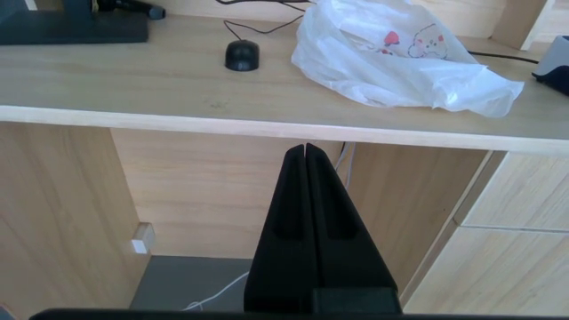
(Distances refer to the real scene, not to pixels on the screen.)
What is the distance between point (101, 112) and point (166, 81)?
0.345 ft

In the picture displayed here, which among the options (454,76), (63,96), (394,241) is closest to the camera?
(454,76)

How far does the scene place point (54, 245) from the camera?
685 millimetres

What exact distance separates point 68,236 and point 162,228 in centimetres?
41.2

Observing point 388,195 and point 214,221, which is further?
point 214,221

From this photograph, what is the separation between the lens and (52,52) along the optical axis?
0.427 m

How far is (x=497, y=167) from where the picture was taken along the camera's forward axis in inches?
13.27

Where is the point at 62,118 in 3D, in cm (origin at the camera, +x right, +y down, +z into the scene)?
(-22.0, -4.9, 28.6)

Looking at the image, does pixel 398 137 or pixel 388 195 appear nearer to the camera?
pixel 398 137

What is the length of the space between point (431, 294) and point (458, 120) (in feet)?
1.082

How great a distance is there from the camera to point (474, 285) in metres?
0.471

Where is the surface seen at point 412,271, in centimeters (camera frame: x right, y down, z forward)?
(23.1, 18.5, 49.9)

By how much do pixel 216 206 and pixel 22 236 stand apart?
54.7cm

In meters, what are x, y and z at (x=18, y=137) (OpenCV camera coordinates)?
(-0.536, -0.061, 0.579)

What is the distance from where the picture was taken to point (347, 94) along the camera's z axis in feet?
1.158

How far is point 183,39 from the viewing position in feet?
1.731

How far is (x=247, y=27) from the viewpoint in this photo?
2.071 feet

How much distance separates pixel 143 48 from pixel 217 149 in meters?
0.457

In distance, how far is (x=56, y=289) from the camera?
0.702m

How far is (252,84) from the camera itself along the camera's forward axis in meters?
0.374

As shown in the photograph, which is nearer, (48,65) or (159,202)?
(48,65)

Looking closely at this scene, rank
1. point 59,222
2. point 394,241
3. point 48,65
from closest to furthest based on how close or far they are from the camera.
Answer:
point 48,65, point 394,241, point 59,222

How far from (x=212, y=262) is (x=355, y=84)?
1.064 meters
